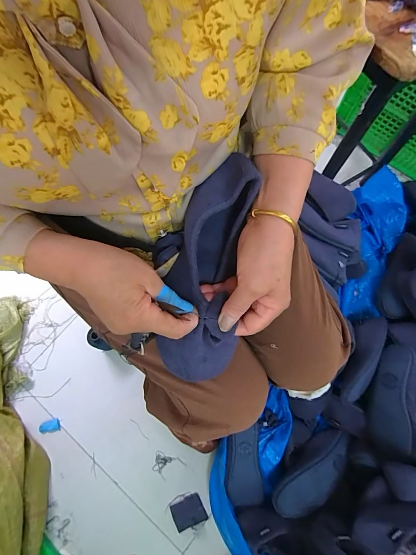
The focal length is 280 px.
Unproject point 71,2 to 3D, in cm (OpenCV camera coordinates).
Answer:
(-7.4, -14.8, 15.4)

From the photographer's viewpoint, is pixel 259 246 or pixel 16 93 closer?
pixel 16 93

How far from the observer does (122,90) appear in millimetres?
178

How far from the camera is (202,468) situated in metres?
0.72

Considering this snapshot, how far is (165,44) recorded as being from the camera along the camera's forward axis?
0.18 meters

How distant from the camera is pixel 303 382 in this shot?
1.088 ft

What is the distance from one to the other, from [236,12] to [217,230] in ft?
0.63

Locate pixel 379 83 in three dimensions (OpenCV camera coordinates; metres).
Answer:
(0.271, -0.307, 0.449)

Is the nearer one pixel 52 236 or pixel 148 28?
pixel 148 28

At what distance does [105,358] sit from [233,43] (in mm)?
777

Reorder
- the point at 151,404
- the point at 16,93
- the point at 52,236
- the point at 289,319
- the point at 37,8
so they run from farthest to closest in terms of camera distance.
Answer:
the point at 151,404, the point at 289,319, the point at 52,236, the point at 16,93, the point at 37,8

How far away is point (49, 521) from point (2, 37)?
0.95 m

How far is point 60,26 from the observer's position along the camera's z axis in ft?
0.53

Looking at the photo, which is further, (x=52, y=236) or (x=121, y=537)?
(x=121, y=537)

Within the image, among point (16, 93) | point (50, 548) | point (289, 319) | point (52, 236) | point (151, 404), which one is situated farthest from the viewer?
point (50, 548)

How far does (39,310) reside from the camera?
83.4cm

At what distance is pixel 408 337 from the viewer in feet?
2.35

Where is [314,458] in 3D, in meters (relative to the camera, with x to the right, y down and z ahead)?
(0.243, 0.414, 0.650)

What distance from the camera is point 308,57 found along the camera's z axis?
0.26 m

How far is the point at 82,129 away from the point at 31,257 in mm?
126

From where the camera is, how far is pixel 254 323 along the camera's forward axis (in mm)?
294

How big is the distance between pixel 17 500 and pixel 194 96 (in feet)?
2.90

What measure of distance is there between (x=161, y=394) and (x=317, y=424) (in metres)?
0.50
